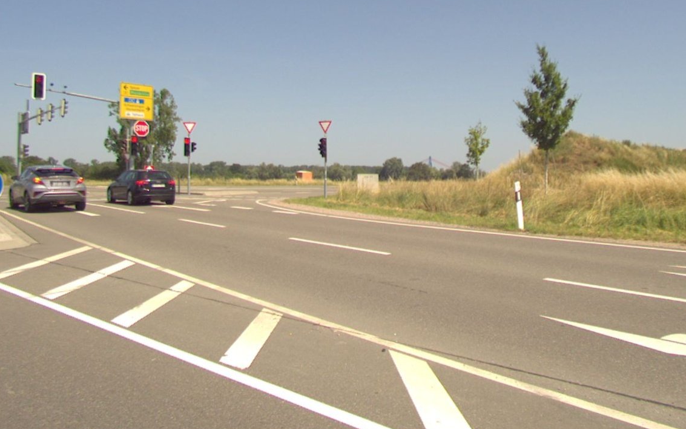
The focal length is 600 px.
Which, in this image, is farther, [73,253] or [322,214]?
[322,214]

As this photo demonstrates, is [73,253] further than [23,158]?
No

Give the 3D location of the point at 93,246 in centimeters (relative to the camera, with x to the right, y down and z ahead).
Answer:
(-472, 58, 1169)

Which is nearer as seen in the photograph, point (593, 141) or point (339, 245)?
point (339, 245)

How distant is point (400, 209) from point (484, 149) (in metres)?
23.0

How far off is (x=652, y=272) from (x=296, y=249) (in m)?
5.69

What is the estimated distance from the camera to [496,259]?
951 centimetres

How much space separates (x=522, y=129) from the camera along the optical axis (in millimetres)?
21170

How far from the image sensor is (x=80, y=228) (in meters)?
15.3

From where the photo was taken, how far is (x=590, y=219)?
15.7m

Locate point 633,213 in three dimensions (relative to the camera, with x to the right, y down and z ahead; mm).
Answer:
(7447, -25, 15323)

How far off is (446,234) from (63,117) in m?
39.7

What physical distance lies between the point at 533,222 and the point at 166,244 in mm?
8912

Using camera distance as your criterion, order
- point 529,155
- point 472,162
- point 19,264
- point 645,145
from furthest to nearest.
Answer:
point 645,145
point 529,155
point 472,162
point 19,264

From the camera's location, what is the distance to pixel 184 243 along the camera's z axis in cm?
1201

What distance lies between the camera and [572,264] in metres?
8.91

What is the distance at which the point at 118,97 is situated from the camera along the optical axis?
111 feet

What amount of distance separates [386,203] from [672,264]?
51.2 ft

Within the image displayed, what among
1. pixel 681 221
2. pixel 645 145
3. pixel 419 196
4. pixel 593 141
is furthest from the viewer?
pixel 645 145

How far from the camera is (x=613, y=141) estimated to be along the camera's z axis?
59.0m

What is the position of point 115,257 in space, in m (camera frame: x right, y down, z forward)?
(-3.73, 0.68, 10.16)

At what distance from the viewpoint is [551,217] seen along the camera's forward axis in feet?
55.4

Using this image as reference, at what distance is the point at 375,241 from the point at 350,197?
1580cm
